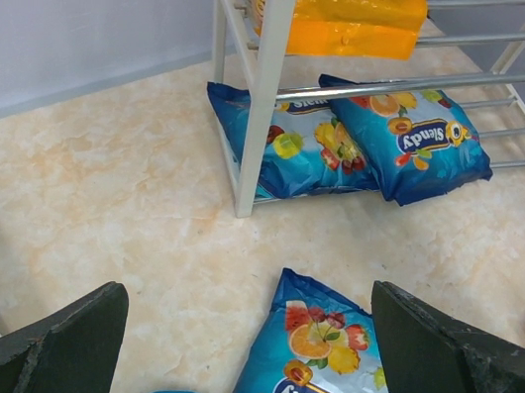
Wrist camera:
Input: How far past the fingertips, in the pointing direction, is the loose blue bag at pixel 327,386 in cm? Tell me briefly.
Output: The loose blue bag at pixel 327,386 is 6.7cm ahead.
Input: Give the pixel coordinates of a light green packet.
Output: This image doesn't seem to have a light green packet in it.
